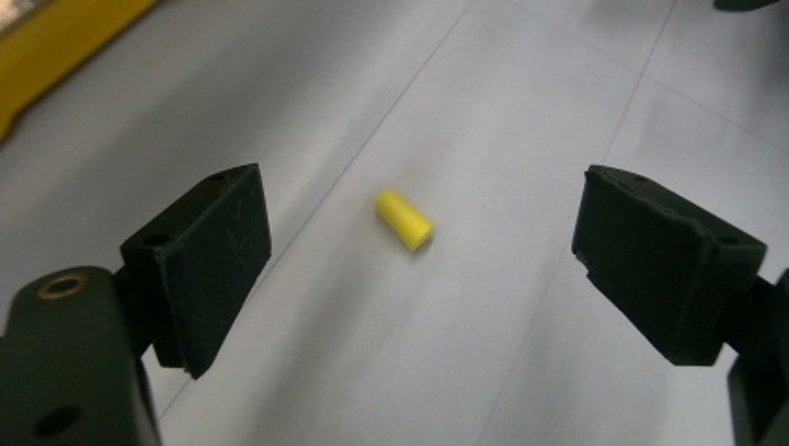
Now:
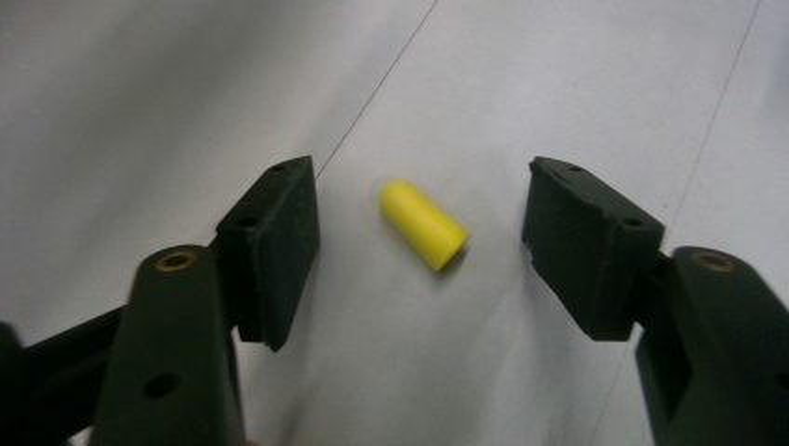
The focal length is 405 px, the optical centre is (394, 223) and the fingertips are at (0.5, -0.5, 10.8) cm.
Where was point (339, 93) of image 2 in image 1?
[348, 132]
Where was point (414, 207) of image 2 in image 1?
[398, 207]
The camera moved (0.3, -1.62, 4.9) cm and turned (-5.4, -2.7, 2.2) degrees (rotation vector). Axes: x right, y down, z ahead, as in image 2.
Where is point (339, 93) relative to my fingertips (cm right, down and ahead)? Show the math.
In image 1: (348, 132)
Lens distortion: small
Without the rotation = (348, 132) rotated by (5.4, 2.7, -2.2) degrees = (362, 93)
Shift in x = 362 - 339 = 23 px
Pixels from centre = 362 - 394 = -32 px
Depth = (focal length * move right - pixels from centre * move ahead) / shift = (405 * 0.3 - (-32) * 4.9) / 23 = (121.5 - (-156.8)) / 23 = 278.3 / 23 = 12.1 cm
Right of the camera = (x - centre x) * depth / focal length = (339 - 394) * 12.1 / 405 = -1.6 cm
Down from the camera = (y - centre y) * depth / focal length = (93 - 223) * 12.1 / 405 = -3.9 cm
From the fingertips = (right, down, depth) - fingertips = (-1.6, -3.9, 12.1) - (0.5, -0.5, 10.8) = (-2.1, -3.4, 1.3) cm
Between the fingers? no
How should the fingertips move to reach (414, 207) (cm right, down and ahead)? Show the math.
In image 1: (398, 207)
Lens distortion: small
Without the rotation = (398, 207) rotated by (5.4, 2.7, -2.2) degrees = (416, 168)
Shift in y = 168 - 207 = -39 px
Pixels from centre = 168 - 223 = -55 px
Depth = (focal length * move down - pixels from centre * move ahead) / shift = (405 * (-1.62) - (-55) * 4.9) / (-39) = (-656.1 - (-269.5)) / (-39) = -386.6 / (-39) = 9.9 cm
Right of the camera = (x - centre x) * depth / focal length = (414 - 394) * 9.9 / 405 = 0.5 cm
Down from the camera = (y - centre y) * depth / focal length = (207 - 223) * 9.9 / 405 = -0.4 cm
From the fingertips = (right, down, depth) - fingertips = (0.5, -0.4, 9.9) - (0.5, -0.5, 10.8) = (0.0, 0.1, -0.9) cm
Between the fingers? yes
